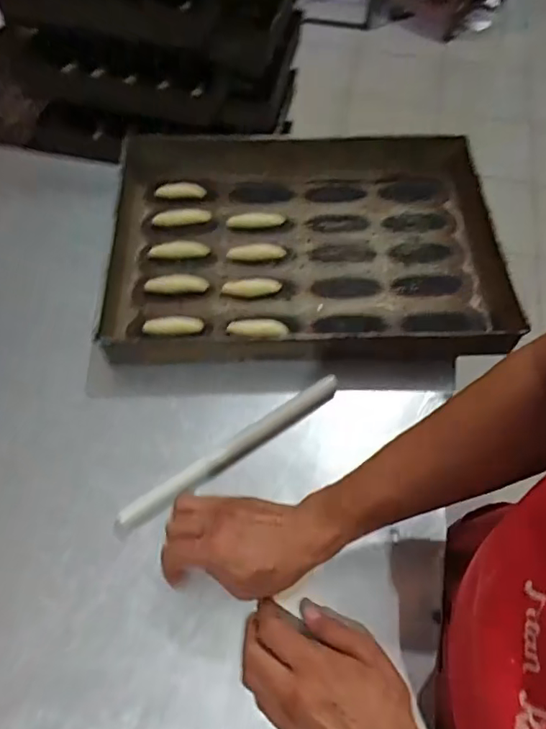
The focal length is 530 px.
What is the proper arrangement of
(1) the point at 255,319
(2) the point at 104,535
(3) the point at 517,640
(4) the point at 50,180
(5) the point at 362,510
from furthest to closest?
(4) the point at 50,180, (1) the point at 255,319, (2) the point at 104,535, (5) the point at 362,510, (3) the point at 517,640

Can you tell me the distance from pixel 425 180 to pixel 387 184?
0.058m

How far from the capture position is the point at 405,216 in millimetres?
793

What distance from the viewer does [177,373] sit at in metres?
0.641

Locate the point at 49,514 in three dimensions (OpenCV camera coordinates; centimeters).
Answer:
(-23.5, 15.8, 55.8)

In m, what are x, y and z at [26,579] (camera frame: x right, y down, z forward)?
(-0.234, 0.204, 0.501)

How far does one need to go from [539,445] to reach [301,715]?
0.279 meters

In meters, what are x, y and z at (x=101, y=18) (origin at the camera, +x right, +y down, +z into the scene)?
(-0.300, -0.605, 0.948)

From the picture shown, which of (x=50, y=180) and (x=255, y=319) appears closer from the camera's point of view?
(x=255, y=319)

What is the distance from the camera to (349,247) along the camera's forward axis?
75.9cm

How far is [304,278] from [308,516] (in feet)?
1.181

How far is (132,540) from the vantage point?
0.528 meters

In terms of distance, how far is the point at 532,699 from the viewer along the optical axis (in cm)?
27.2

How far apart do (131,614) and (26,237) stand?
0.529 meters

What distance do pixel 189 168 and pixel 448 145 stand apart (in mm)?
391

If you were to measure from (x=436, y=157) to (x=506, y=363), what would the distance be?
497 millimetres

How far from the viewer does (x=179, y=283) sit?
2.319 ft

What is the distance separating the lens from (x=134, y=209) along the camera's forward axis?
75.0 cm

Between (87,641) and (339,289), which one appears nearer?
(87,641)

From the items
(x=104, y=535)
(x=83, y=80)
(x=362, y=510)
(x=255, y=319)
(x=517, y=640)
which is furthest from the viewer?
(x=83, y=80)

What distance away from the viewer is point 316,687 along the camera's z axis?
1.323ft

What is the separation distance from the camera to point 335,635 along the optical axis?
44.7 centimetres

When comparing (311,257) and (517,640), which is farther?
(311,257)
